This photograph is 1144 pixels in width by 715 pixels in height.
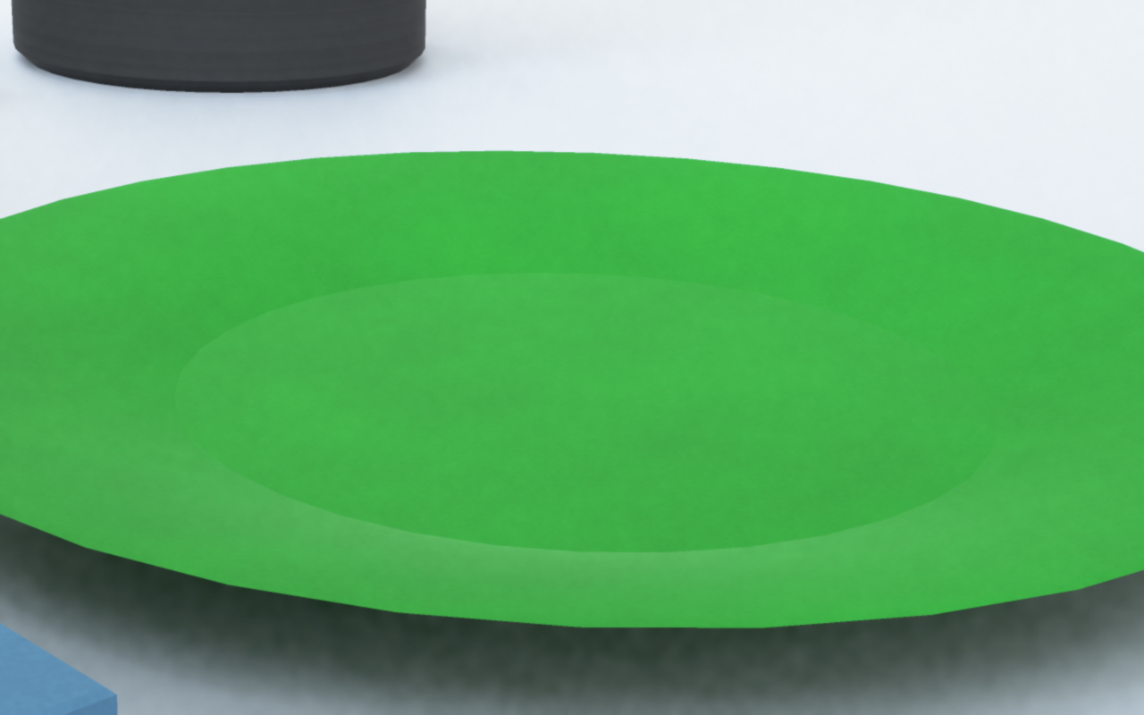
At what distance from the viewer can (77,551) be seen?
0.948 feet

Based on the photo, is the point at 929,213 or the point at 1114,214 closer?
the point at 929,213

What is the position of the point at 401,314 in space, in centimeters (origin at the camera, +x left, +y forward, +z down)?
(3.2, 38.6, -0.8)

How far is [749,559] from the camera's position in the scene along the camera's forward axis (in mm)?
273

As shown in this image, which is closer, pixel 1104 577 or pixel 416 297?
pixel 1104 577

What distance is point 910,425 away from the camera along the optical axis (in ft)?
1.112

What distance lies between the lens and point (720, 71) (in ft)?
2.136

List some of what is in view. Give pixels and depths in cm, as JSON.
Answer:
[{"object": "plate", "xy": [576, 389], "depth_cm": 35.0}]

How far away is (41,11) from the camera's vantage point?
598 millimetres

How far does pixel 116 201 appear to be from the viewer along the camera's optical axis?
0.407 m

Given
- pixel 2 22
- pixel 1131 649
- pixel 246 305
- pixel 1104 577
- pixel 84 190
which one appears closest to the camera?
pixel 1104 577

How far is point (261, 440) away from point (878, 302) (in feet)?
0.437

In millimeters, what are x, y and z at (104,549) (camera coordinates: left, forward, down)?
(56, 248, 23)

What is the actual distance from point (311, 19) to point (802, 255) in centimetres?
22.4

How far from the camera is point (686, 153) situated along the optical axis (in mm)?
540

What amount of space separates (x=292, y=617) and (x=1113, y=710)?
0.346 ft

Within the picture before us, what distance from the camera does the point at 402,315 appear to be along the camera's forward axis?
385 millimetres

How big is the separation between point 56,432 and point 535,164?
0.174 m
